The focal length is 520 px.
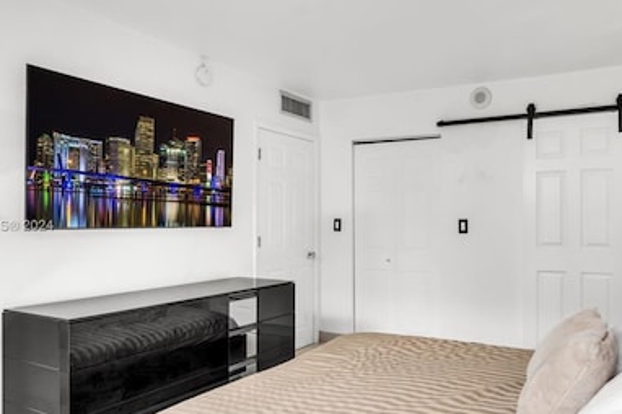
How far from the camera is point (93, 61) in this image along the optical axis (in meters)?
3.33

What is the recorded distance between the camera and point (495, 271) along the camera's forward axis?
14.4ft

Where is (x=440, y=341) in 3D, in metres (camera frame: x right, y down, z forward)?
(0.68, 0.71, 2.64)

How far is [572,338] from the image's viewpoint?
1.46m

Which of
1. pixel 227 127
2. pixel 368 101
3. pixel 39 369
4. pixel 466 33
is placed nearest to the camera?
pixel 39 369

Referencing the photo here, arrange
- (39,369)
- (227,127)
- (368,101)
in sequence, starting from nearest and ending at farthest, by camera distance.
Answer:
(39,369), (227,127), (368,101)

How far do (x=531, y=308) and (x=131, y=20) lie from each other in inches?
144

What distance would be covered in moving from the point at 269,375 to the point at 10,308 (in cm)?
153

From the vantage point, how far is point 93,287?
128 inches

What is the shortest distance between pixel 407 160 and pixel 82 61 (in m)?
2.82

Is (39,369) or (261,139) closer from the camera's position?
(39,369)

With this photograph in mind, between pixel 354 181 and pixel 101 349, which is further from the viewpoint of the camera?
pixel 354 181

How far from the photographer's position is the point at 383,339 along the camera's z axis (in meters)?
2.71

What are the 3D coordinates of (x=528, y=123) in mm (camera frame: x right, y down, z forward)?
(1842, -708, 4229)

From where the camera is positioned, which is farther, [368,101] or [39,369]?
[368,101]

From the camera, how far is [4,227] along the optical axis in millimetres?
2873

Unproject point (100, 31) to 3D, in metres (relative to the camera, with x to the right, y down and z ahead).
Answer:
(-1.27, -1.06, 3.37)

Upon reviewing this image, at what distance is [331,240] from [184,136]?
1986 mm

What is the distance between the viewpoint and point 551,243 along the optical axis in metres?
4.13

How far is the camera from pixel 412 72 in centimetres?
431

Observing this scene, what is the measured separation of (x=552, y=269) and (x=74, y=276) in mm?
3513

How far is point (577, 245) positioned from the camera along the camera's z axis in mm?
4029

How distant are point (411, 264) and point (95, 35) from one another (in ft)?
10.3
